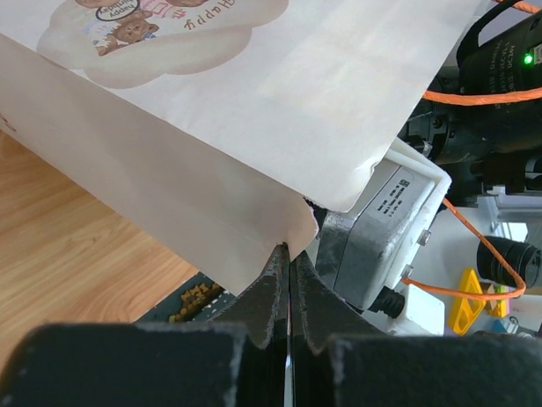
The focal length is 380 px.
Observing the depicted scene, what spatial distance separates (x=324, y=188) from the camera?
0.114m

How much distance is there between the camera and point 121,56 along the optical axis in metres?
0.143

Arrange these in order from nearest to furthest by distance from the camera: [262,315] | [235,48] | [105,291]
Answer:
[262,315] → [235,48] → [105,291]

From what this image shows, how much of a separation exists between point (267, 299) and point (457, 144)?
0.533 feet

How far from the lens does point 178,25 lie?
14.7cm

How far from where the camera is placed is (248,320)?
7.9cm

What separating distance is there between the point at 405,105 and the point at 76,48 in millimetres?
123

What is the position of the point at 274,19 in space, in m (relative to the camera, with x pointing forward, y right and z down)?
(0.144, 0.002, -0.069)

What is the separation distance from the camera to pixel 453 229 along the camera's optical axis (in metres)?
0.688

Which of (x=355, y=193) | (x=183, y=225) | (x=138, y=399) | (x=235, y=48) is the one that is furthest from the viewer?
(x=183, y=225)

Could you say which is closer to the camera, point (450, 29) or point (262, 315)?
point (262, 315)

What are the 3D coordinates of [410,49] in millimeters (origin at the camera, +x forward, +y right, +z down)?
(136, 51, -56)

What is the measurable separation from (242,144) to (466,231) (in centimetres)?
72.0

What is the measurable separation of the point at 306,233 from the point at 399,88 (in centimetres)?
5.9

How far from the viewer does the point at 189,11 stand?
150 mm

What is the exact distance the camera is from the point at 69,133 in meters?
0.186

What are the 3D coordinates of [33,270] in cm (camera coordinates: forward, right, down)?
(29.9, -18.1, 5.2)

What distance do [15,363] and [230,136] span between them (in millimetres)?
97

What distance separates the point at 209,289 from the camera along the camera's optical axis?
404 millimetres

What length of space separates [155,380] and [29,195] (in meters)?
0.320

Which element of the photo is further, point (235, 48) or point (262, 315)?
point (235, 48)

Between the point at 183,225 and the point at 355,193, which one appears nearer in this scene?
the point at 355,193

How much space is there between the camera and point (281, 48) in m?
0.138
